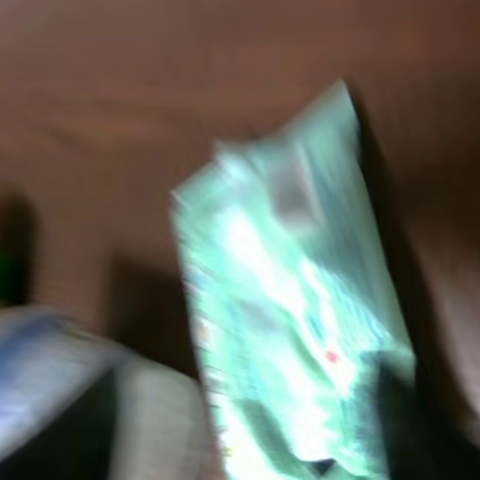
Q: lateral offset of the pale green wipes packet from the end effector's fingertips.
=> Right: 1.9 centimetres
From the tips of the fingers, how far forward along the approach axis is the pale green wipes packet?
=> 4.5 centimetres
